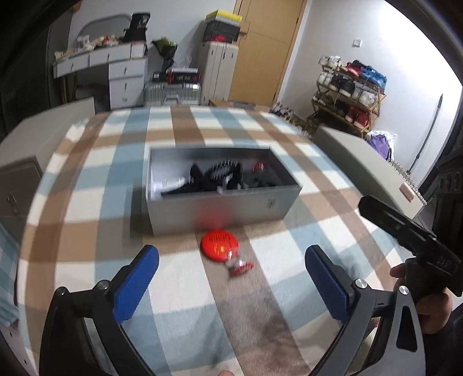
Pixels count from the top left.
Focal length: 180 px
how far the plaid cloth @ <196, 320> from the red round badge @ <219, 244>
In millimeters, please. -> about 89 millimeters
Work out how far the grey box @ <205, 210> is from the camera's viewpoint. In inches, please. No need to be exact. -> about 7 inches
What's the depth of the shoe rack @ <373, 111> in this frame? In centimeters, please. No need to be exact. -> about 97 centimeters
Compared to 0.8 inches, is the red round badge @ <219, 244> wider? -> yes
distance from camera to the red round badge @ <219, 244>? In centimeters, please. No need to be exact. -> about 20 centimeters
